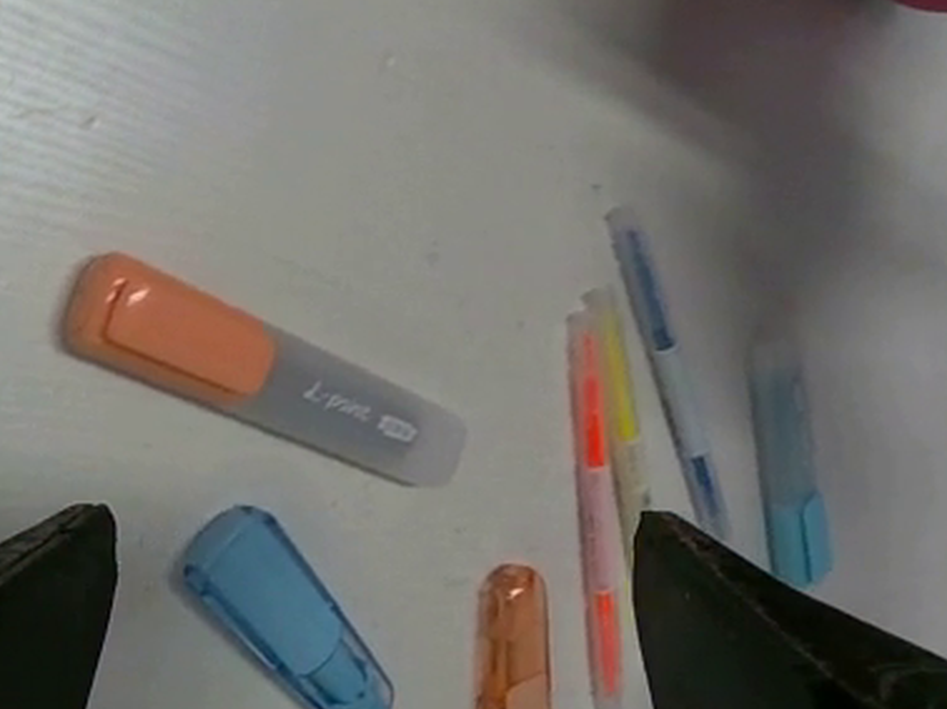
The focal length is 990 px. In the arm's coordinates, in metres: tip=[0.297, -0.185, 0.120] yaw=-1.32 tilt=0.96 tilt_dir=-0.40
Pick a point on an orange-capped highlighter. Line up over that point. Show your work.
Orange-capped highlighter: at (246, 367)
Spot straight below the gripper: (89, 431)
Gap right in the picture ≈ 0.032 m
Gap up in the picture ≈ 0.015 m
Picture right, in the arm's axes = (cos(yaw), sin(yaw)) = (cos(-1.32), sin(-1.32)) = (0.248, -0.969)
Picture up, in the arm's axes = (-sin(yaw), cos(yaw)) = (0.969, 0.248)
Move = gap right · picture right + gap up · picture up = 0.032 · (0.248, -0.969) + 0.015 · (0.969, 0.248) = (0.022, -0.027) m
Target = tip + move = (0.297, -0.185) + (0.022, -0.027) = (0.319, -0.212) m
Distance to move = √(0.022² + (-0.027)²) = 0.035 m
Lined up before moving (within 0.02 m)? 0.035 ≥ 0.02, so no
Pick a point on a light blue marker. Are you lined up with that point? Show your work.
Light blue marker: at (790, 462)
Spot straight below the gripper: (89, 431)
Gap right in the picture ≈ 0.284 m
Gap up in the picture ≈ -0.046 m
Picture right, in the arm's axes = (cos(yaw), sin(yaw)) = (cos(-1.32), sin(-1.32)) = (0.248, -0.969)
Picture up, in the arm's axes = (-sin(yaw), cos(yaw)) = (0.969, 0.248)
Move = gap right · picture right + gap up · picture up = 0.284 · (0.248, -0.969) + (-0.046) · (0.969, 0.248) = (0.026, -0.287) m
Target = tip + move = (0.297, -0.185) + (0.026, -0.287) = (0.323, -0.472) m
Distance to move = √(0.026² + (-0.287)²) = 0.288 m
Lined up (within 0.02 m)? 0.288 ≥ 0.02, so no
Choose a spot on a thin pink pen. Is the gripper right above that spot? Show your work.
Thin pink pen: at (595, 512)
Spot straight below the gripper: (89, 431)
Gap right in the picture ≈ 0.171 m
Gap up in the picture ≈ -0.048 m
Picture right, in the arm's axes = (cos(yaw), sin(yaw)) = (cos(-1.32), sin(-1.32)) = (0.248, -0.969)
Picture up, in the arm's axes = (-sin(yaw), cos(yaw)) = (0.969, 0.248)
Move = gap right · picture right + gap up · picture up = 0.171 · (0.248, -0.969) + (-0.048) · (0.969, 0.248) = (-0.004, -0.178) m
Target = tip + move = (0.297, -0.185) + (-0.004, -0.178) = (0.293, -0.363) m
Distance to move = √((-0.004)² + (-0.178)²) = 0.178 m
Lined up (within 0.02 m)? 0.178 ≥ 0.02, so no
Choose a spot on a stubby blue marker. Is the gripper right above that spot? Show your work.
Stubby blue marker: at (284, 622)
Spot straight below the gripper: (89, 431)
Gap right in the picture ≈ 0.044 m
Gap up in the picture ≈ -0.055 m
Picture right, in the arm's axes = (cos(yaw), sin(yaw)) = (cos(-1.32), sin(-1.32)) = (0.248, -0.969)
Picture up, in the arm's axes = (-sin(yaw), cos(yaw)) = (0.969, 0.248)
Move = gap right · picture right + gap up · picture up = 0.044 · (0.248, -0.969) + (-0.055) · (0.969, 0.248) = (-0.042, -0.056) m
Target = tip + move = (0.297, -0.185) + (-0.042, -0.056) = (0.255, -0.241) m
Distance to move = √((-0.042)² + (-0.056)²) = 0.070 m
Lined up (within 0.02 m)? 0.070 ≥ 0.02, so no
